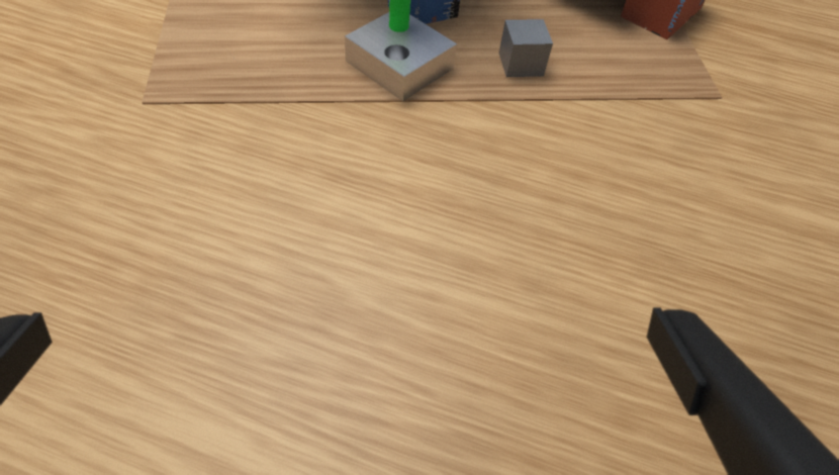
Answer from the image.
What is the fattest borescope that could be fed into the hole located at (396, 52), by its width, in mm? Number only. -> 18
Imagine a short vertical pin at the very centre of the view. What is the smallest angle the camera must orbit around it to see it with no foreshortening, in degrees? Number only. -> 54
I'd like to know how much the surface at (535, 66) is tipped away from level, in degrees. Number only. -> 90
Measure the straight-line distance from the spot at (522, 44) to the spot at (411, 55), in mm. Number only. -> 80
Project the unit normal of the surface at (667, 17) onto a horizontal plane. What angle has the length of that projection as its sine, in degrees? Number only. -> 90
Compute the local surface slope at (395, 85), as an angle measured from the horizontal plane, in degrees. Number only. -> 90
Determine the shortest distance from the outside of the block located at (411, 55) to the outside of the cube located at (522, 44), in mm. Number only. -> 38
